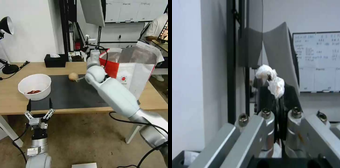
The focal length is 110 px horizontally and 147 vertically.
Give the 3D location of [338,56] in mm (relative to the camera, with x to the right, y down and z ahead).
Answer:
(1721, -435, 2234)

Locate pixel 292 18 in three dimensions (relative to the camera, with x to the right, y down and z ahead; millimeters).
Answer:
(780, -1050, 2359)

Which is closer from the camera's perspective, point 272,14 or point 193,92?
point 193,92

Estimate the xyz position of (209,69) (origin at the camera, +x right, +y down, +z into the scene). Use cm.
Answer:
(-23.6, -5.6, 59.4)

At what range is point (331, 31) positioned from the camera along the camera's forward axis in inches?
88.94

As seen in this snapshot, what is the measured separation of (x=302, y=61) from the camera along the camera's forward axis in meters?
2.324

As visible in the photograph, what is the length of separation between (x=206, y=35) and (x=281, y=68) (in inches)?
42.87

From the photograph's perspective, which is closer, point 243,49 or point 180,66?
point 243,49

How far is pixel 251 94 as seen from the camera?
180.1cm

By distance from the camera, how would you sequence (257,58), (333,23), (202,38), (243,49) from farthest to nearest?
(333,23)
(257,58)
(202,38)
(243,49)

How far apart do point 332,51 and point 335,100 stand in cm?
86.8

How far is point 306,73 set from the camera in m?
2.343

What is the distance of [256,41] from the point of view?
745mm

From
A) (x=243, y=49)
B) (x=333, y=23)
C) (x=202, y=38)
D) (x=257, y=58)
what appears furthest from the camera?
(x=333, y=23)

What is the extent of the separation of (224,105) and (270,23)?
2.057 meters

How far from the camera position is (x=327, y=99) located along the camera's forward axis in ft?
8.117

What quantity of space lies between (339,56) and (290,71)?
1600 mm

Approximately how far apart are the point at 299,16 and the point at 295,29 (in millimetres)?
220

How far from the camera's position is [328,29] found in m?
2.264

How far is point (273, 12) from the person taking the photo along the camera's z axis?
2.417m

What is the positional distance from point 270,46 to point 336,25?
5.755ft

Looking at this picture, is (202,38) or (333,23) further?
(333,23)

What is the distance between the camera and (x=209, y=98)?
0.603 metres
